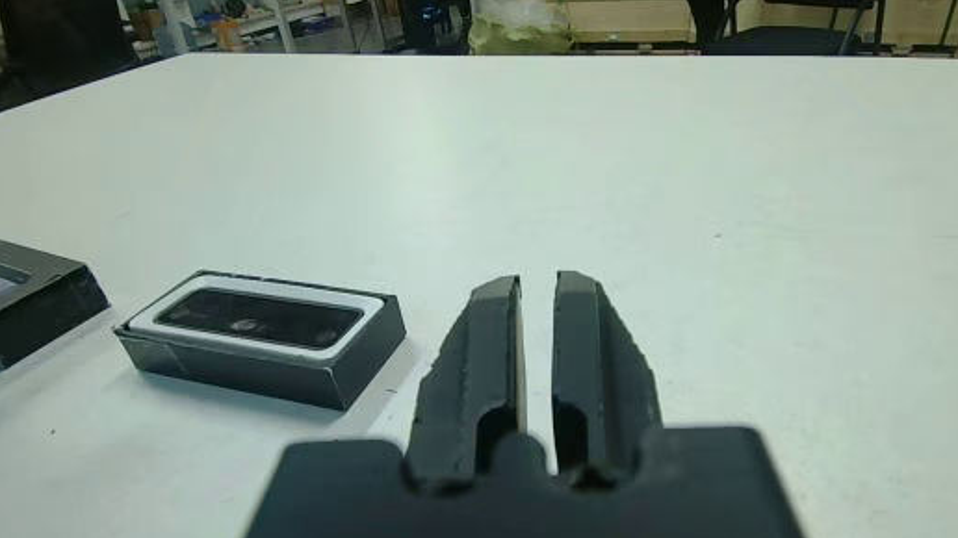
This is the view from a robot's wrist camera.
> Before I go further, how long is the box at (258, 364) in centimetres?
10.9
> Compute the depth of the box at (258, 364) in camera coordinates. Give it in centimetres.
20.7
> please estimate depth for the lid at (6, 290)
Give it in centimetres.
24.9
